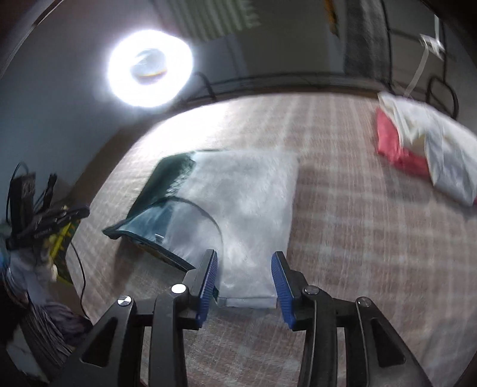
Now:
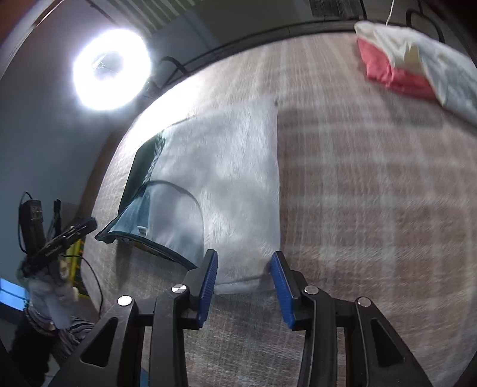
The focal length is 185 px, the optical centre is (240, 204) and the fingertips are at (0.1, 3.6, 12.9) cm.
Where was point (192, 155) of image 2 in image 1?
[219, 185]
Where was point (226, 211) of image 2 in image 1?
[244, 241]
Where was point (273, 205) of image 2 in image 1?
[283, 245]
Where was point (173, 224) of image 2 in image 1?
[193, 241]
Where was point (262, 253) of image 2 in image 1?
[270, 280]
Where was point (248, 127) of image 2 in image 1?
[273, 175]
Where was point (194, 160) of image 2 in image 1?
[221, 191]
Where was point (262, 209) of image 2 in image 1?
[274, 246]
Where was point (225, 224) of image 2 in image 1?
[243, 252]
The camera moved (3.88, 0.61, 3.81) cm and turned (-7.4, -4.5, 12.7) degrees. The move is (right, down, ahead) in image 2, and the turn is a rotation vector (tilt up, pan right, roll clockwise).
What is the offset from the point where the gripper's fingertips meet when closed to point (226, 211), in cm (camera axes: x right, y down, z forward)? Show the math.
In image 1: (244, 241)
Lens distortion: small
With the camera's turn undone = (244, 241) rotated by (7.4, 4.5, -12.7) degrees = (264, 214)
Shift in x = 264 - 226 = 38 px
Pixels from centre = 264 - 240 = 24 px
Depth = (focal length * move right - pixels from centre * move ahead) / shift = (185 * 3.88 - 24 * 3.81) / 38 = (717.8 - 91.44) / 38 = 626.36 / 38 = 16.5 cm
Right of the camera = (x - centre x) * depth / focal length = (226 - 240) * 16.5 / 185 = -1.2 cm
Down from the camera = (y - centre y) * depth / focal length = (211 - 204) * 16.5 / 185 = 0.6 cm
From the fingertips = (right, down, depth) - fingertips = (-1.2, 0.6, 16.5) - (0.1, 3.6, 12.9) = (-1.3, -3.0, 3.6) cm
Between the fingers? no
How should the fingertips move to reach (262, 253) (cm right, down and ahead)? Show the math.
In image 1: (270, 280)
Lens distortion: too large to triangulate
Depth ≈ 13.1 cm
Right of the camera = (x - centre x) * depth / focal length = (262 - 240) * 13.1 / 185 = 1.6 cm
Down from the camera = (y - centre y) * depth / focal length = (253 - 204) * 13.1 / 185 = 3.5 cm
From the fingertips = (right, down, depth) - fingertips = (1.6, 3.5, 13.1) - (0.1, 3.6, 12.9) = (1.5, -0.1, 0.2) cm
Between the fingers? yes
